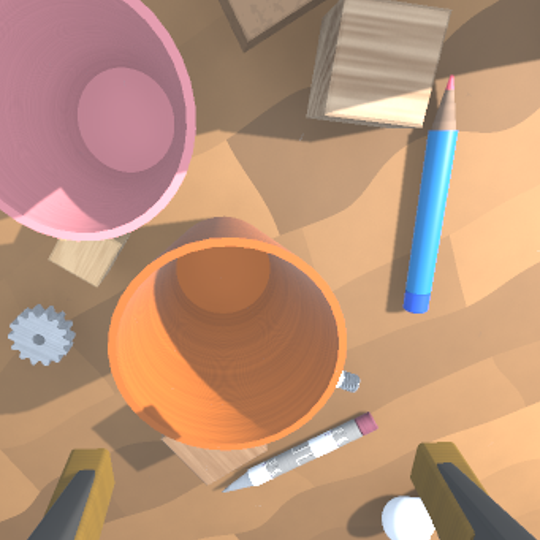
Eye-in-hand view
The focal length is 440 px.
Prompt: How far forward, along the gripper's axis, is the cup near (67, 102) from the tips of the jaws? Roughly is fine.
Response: approx. 15 cm

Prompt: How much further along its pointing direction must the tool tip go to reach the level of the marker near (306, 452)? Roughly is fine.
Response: approx. 14 cm

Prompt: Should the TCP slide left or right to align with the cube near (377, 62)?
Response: right

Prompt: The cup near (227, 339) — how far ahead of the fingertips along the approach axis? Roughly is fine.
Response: approx. 13 cm

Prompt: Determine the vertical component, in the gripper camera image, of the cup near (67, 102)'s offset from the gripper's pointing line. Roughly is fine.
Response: 8 cm up

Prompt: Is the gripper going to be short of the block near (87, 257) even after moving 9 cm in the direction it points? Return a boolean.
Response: true

